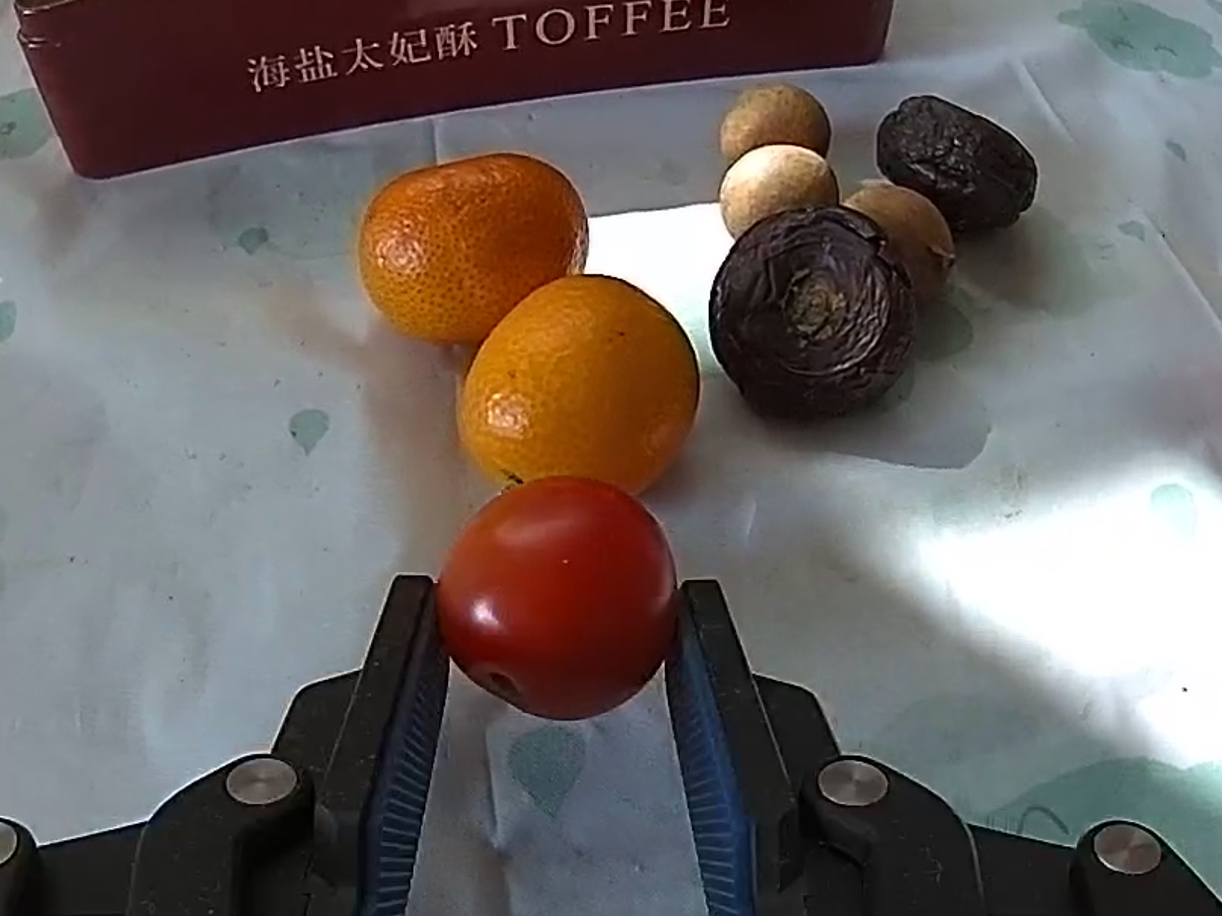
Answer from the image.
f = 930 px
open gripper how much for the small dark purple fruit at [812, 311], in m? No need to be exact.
0.04 meters
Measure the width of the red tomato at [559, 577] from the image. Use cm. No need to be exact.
3 centimeters
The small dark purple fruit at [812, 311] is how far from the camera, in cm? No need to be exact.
16 centimeters
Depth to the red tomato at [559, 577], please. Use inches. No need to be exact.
4 inches
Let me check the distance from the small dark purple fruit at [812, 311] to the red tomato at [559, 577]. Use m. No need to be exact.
0.08 meters
